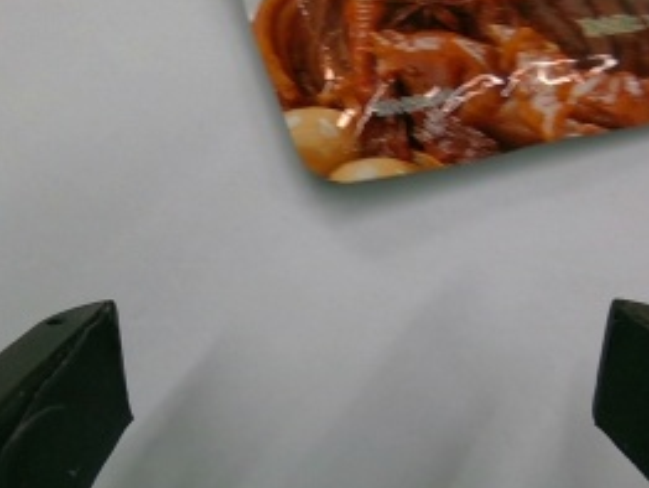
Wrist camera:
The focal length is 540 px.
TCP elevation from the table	0.8 inches
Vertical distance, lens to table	5.0 inches
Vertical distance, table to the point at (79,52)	0.0 inches
